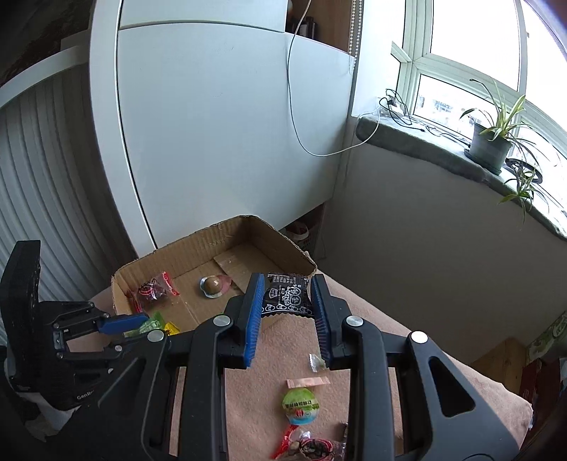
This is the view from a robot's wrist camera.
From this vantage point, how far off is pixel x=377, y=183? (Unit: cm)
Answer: approximately 65.8 centimeters
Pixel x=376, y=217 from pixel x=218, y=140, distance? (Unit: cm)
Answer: approximately 57.1 centimeters
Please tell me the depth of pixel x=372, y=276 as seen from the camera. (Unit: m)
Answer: approximately 0.807 meters
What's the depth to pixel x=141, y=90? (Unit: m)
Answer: approximately 0.211 meters
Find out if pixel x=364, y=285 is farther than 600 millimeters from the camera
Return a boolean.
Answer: true
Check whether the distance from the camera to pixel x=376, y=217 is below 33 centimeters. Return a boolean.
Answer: false
